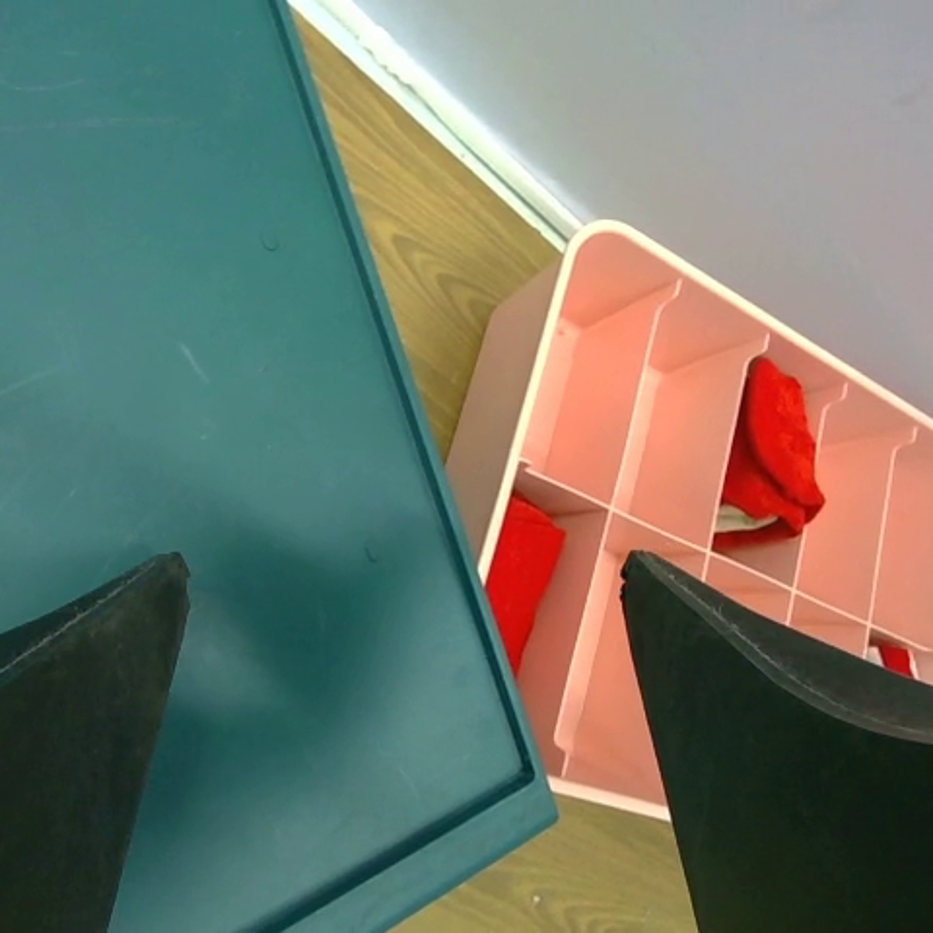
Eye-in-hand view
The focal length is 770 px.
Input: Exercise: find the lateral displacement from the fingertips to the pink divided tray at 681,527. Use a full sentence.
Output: Compared with the fingertips, the pink divided tray at 681,527 sits off to the side by 12.9 cm right.
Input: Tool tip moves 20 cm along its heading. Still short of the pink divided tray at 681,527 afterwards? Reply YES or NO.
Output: NO
